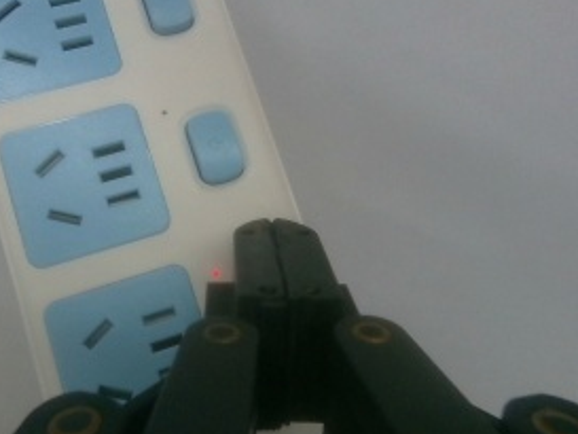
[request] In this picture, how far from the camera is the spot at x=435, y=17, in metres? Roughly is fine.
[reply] 0.17 m
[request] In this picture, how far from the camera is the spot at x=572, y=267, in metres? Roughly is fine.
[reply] 0.16 m
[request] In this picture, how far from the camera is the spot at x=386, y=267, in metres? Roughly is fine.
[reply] 0.15 m
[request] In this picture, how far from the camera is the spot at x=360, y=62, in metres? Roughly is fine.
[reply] 0.16 m
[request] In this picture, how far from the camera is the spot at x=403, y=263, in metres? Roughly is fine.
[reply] 0.15 m
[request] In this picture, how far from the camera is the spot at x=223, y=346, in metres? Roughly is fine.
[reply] 0.07 m
